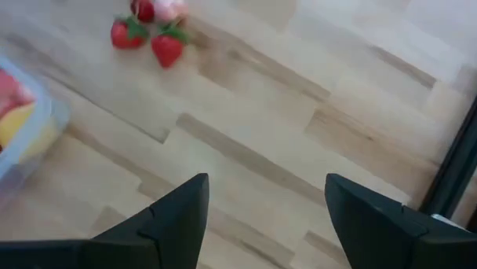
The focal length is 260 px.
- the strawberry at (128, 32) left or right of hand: left
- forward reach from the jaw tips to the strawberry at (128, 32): 7.5 inches
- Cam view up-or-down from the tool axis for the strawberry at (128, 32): up
